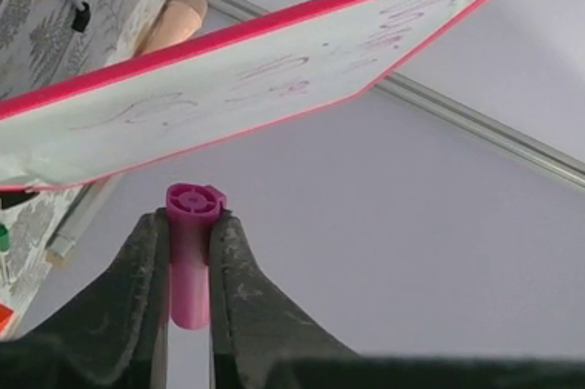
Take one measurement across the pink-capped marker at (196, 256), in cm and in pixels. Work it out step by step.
True size ≈ 3.2 cm
Edges: (196, 185), (196, 328)
Size in pixels = 328 - 185 = 143 px
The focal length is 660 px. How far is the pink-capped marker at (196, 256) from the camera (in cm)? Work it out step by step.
Depth = focal length · true size / size in pixels = 660 · 3.2 / 143 = 14.8 cm
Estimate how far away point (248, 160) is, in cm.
102.1
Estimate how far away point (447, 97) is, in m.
1.048
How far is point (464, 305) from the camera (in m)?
0.979
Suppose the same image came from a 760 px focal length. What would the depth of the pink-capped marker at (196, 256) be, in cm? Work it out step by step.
Depth = focal length · true size / size in pixels = 760 · 3.2 / 143 = 17.0 cm
